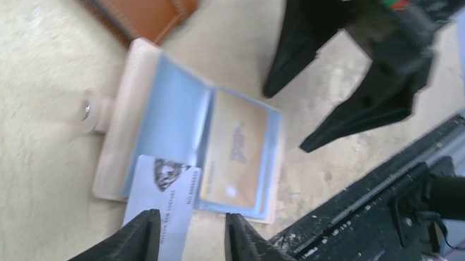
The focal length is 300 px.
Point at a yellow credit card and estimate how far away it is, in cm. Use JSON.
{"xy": [231, 179], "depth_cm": 23.8}
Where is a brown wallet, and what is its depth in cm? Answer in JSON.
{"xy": [138, 17], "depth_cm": 19.1}
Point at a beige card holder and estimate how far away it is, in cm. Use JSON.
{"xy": [112, 117], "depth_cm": 19.7}
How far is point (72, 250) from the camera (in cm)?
18.7
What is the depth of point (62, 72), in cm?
18.5
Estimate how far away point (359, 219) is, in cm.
35.6
